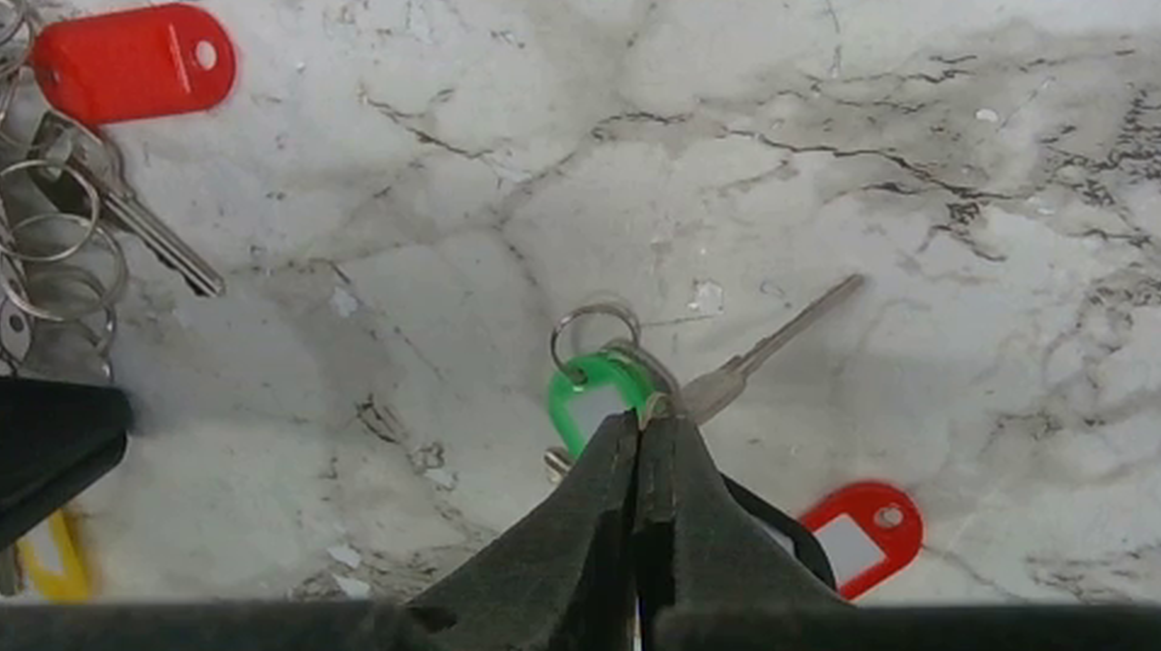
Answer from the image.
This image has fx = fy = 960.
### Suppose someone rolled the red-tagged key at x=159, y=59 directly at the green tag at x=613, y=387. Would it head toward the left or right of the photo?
Right

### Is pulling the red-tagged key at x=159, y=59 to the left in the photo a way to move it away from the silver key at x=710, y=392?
Yes

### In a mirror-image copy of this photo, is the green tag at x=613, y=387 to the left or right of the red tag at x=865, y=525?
Right

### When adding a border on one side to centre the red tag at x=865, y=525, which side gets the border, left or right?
Right

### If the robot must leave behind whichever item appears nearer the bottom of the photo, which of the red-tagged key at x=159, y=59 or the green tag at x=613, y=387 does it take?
The red-tagged key

